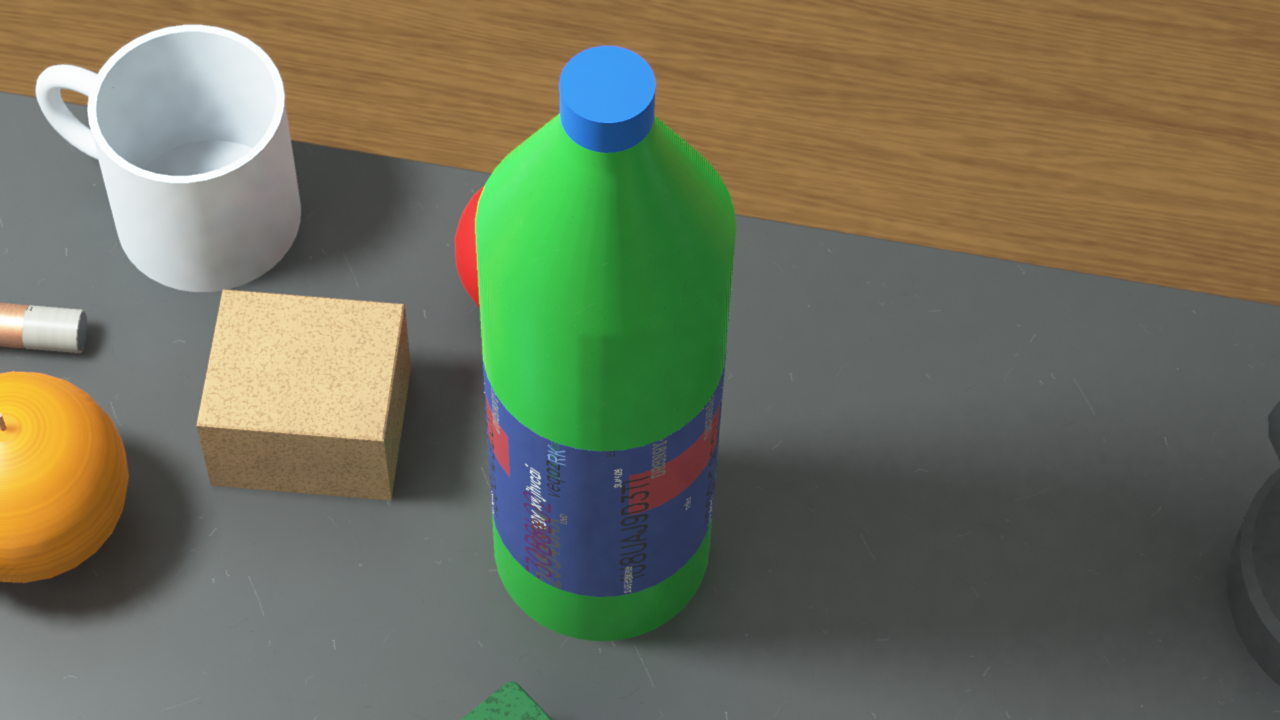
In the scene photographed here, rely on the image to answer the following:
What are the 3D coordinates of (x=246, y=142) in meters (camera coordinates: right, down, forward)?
(-0.174, -0.096, 1.231)

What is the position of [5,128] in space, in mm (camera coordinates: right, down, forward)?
(-282, -103, 1241)

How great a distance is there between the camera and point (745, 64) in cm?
239.5

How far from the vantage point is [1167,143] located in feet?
7.741

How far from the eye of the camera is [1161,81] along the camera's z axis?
239.3cm

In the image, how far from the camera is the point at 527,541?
41.92 inches

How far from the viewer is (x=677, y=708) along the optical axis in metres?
1.102

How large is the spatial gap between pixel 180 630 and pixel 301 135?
4.174 feet

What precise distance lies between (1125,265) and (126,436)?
1293mm

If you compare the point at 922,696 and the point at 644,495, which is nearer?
the point at 644,495

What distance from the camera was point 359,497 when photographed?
1.146 meters

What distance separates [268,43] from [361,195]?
1.205 metres

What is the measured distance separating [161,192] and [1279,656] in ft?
1.586

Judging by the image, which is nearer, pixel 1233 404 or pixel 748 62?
pixel 1233 404

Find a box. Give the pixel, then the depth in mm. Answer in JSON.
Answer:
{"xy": [305, 395], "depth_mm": 1114}

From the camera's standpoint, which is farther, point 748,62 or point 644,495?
point 748,62

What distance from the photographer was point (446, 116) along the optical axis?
2.361 metres

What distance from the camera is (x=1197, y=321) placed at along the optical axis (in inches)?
47.22
